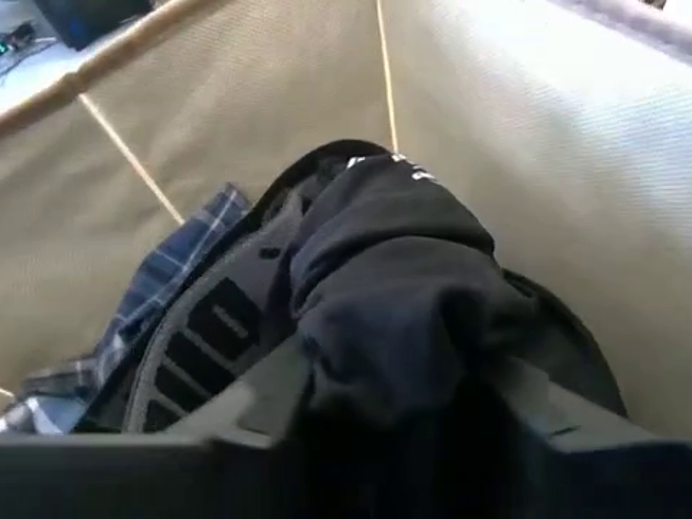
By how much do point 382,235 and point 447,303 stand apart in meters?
0.02

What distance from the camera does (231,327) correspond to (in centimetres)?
12.5

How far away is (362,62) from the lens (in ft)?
0.76

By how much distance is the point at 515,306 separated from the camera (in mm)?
84

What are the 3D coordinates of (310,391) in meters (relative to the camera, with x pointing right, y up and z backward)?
(-0.006, -0.021, -0.075)

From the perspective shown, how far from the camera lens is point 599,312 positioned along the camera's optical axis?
7.83 inches

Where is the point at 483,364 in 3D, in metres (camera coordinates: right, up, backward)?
(0.024, -0.018, -0.081)

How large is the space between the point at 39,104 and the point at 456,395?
0.18m

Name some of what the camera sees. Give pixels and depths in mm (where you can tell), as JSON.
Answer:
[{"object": "black garment", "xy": [392, 309], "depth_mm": 76}, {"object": "blue-white plaid shirt", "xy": [167, 296]}]

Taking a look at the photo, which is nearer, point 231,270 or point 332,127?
point 231,270

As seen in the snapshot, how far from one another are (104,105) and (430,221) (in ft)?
0.50

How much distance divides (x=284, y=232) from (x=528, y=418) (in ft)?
0.26

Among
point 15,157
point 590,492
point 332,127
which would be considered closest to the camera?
point 590,492

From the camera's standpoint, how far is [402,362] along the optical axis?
75 millimetres

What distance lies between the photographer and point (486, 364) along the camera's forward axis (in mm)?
81

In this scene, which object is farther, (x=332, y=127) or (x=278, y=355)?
(x=332, y=127)

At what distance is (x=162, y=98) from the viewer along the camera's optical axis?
0.641ft

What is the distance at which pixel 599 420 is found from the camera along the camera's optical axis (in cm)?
6.2
